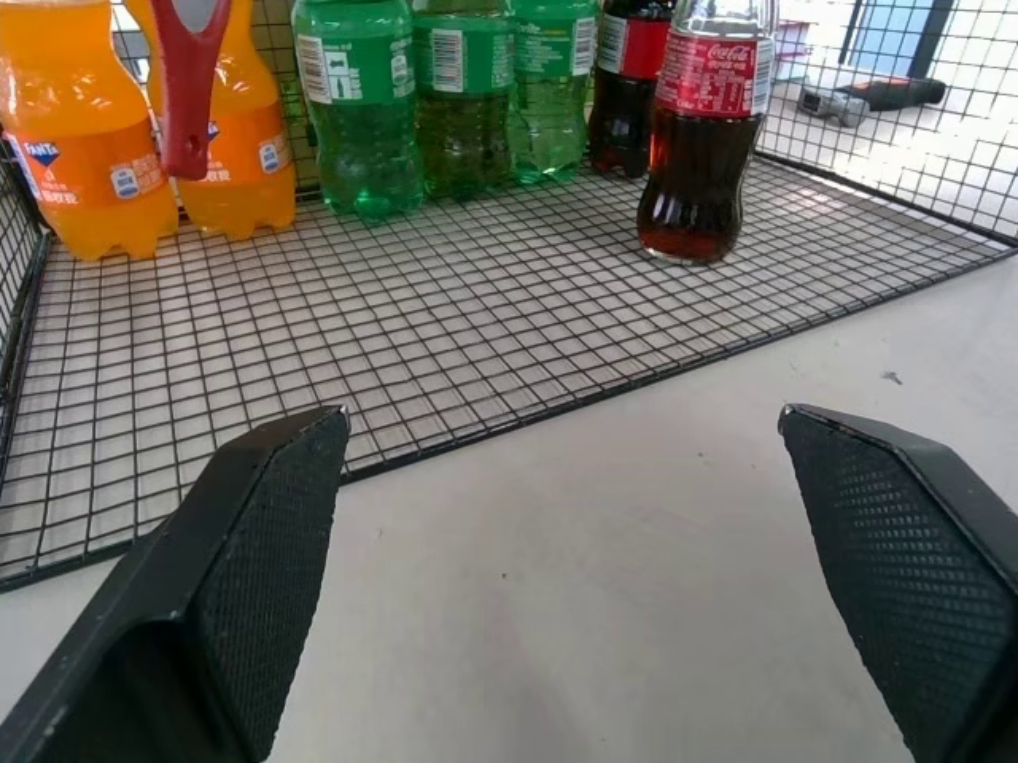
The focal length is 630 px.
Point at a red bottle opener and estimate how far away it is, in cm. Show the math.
Location: (188, 54)
Endpoints: (190, 34), (190, 178)
Apparent size = 178 - 34 = 144 px
True size: about 4.9 cm
Distance = focal length * true size / apparent size = 630 * 4.9 / 144 = 21.4 cm
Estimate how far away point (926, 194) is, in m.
0.468
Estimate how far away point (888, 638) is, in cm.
7.6
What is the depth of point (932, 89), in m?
0.696
